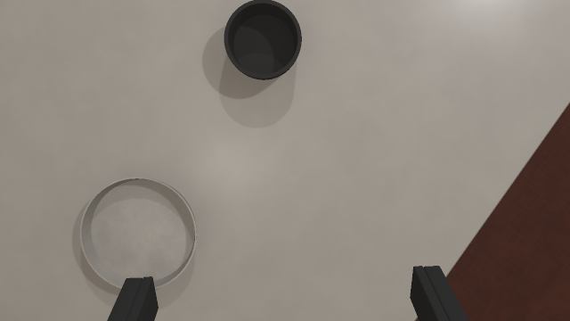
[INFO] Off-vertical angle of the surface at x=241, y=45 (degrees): 90
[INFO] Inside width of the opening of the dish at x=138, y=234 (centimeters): 11.1
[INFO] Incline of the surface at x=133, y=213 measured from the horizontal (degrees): 0
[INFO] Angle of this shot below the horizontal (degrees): 86
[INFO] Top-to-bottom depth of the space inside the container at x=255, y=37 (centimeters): 3.3
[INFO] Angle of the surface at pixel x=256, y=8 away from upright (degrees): 3
